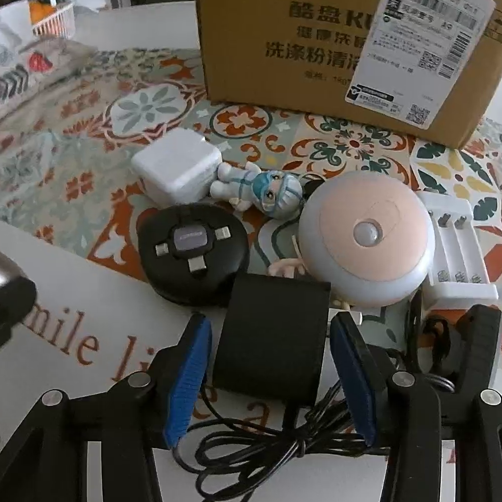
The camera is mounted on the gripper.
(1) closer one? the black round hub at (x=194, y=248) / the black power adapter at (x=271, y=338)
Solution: black power adapter
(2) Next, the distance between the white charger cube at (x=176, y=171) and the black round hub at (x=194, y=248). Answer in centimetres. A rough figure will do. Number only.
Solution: 5
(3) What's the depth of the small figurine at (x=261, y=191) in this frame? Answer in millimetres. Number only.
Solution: 162
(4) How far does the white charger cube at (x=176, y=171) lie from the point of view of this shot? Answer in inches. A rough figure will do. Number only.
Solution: 6
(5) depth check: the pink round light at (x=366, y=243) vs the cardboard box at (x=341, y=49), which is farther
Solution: cardboard box
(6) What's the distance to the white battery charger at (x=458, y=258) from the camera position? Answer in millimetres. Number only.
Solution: 162
